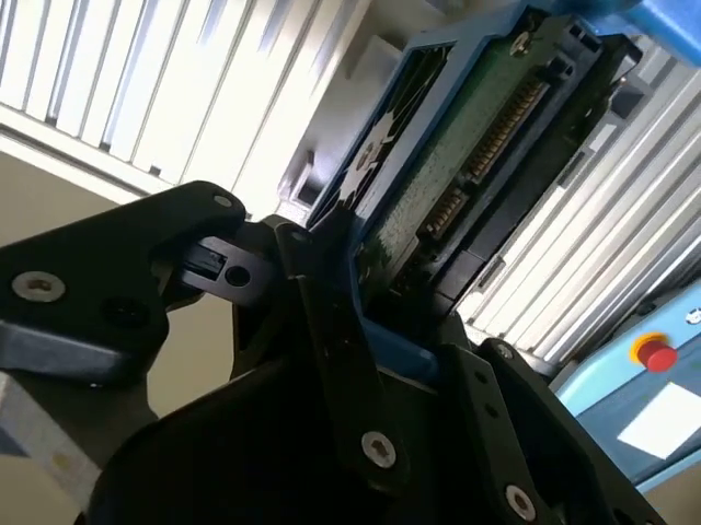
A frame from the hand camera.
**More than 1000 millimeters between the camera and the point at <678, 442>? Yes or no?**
No.

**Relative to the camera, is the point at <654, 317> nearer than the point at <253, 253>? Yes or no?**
No.

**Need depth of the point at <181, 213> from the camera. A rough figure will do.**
That's 102 millimeters.

